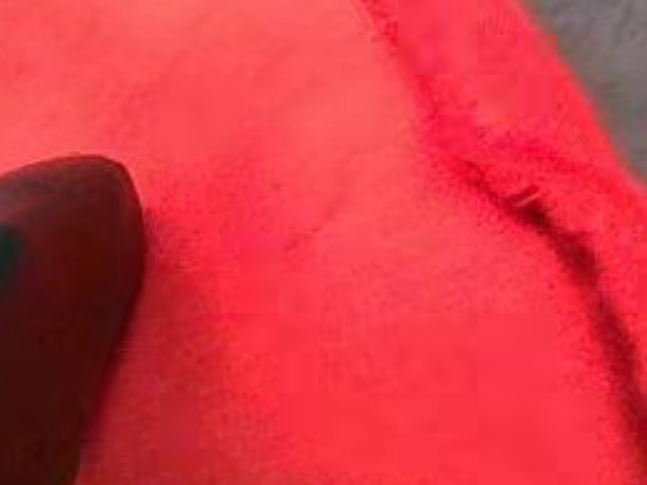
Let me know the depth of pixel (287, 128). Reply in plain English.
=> 101 millimetres or so.
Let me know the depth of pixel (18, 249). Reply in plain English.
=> 79 millimetres or so.
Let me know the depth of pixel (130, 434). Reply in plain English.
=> 102 millimetres or so.
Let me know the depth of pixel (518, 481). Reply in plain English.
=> 78 millimetres or so.
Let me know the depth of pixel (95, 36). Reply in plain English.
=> 124 millimetres or so.
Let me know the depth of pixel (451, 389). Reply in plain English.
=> 83 millimetres or so.
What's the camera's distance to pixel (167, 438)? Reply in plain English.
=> I'd say 100 millimetres.
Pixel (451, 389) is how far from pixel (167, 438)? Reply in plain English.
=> About 31 millimetres, straight-line.
